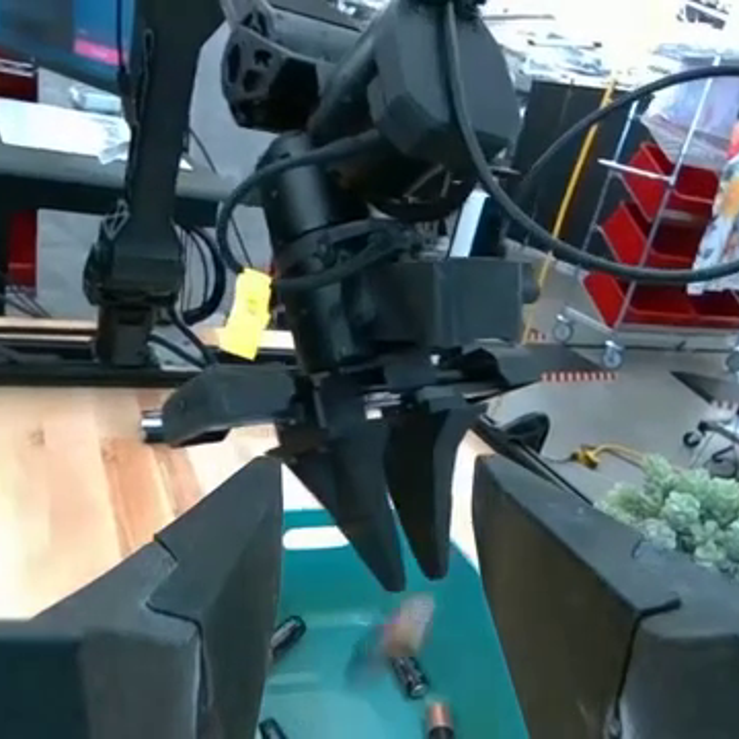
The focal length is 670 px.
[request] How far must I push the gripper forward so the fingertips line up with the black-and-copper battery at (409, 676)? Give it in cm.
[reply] 20.3 cm
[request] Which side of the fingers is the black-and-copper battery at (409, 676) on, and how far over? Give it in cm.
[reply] right by 4.7 cm
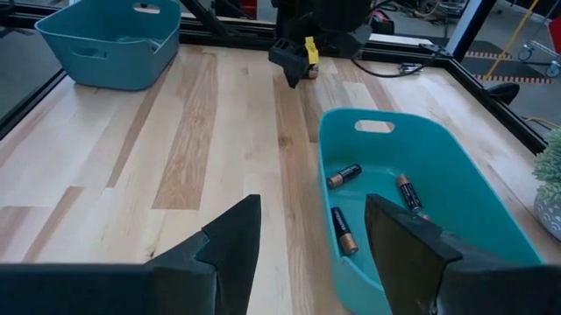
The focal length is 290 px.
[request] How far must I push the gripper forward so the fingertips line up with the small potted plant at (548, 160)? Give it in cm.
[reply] 19.1 cm
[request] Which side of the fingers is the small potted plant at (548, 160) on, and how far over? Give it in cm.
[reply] right by 27.6 cm
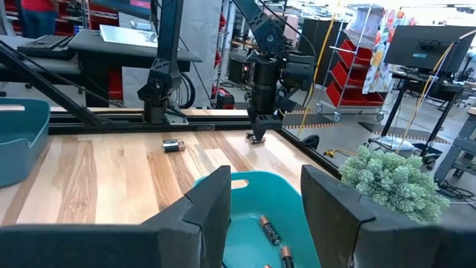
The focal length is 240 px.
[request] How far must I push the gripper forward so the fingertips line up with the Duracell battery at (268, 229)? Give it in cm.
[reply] 19.4 cm
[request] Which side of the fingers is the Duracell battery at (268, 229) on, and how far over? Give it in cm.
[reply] right by 3.1 cm
